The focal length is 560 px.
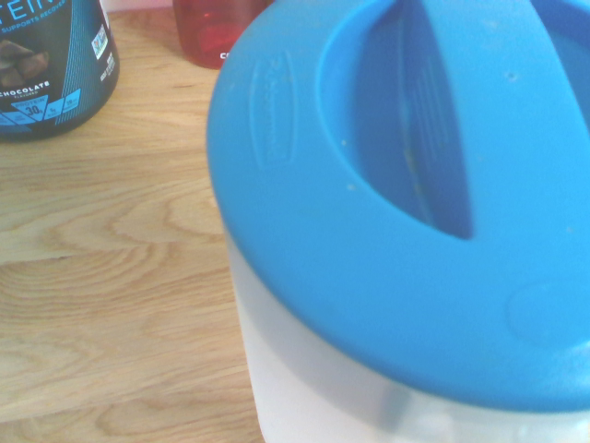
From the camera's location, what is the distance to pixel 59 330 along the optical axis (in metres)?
0.313

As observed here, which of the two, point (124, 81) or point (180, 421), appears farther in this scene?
point (124, 81)

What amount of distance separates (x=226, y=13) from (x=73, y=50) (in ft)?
0.351

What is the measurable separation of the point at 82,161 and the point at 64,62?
0.211 ft

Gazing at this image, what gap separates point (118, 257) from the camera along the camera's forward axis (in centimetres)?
33.9

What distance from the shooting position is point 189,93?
1.346 ft

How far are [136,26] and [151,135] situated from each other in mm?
111

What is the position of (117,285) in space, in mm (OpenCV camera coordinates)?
(-105, 41, 329)

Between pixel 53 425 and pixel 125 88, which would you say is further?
pixel 125 88

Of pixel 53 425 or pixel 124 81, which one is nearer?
pixel 53 425

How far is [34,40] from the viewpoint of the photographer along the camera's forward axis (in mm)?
328

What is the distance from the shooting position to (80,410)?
291mm

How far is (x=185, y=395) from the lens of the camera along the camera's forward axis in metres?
0.297

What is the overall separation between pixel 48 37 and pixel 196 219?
0.137 m

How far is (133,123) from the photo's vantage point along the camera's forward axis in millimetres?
394

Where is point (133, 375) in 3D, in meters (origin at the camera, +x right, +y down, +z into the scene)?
(-0.087, 0.085, 0.302)

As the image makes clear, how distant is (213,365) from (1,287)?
0.131 meters

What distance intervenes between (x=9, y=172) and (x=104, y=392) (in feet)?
0.534

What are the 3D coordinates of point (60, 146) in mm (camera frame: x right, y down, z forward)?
(-159, -47, 380)

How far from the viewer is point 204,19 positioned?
39.7 centimetres

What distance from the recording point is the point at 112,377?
0.301 metres
